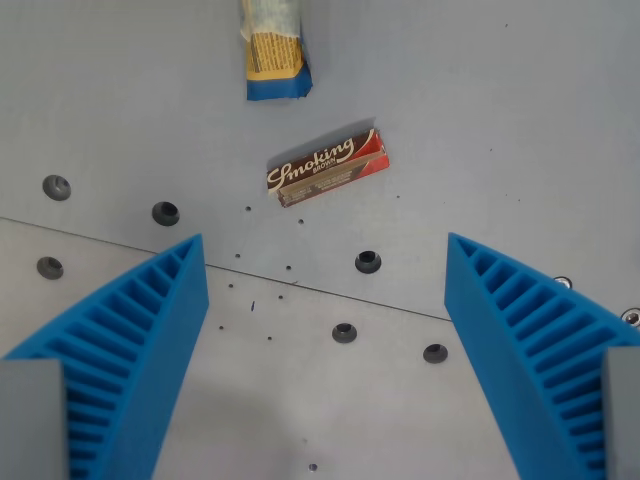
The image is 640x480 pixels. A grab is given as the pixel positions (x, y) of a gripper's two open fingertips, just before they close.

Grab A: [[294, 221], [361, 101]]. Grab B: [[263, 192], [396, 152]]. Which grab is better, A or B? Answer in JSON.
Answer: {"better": "B", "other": "slips"}

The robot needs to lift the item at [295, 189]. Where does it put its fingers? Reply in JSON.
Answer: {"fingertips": [[259, 184], [397, 151]]}

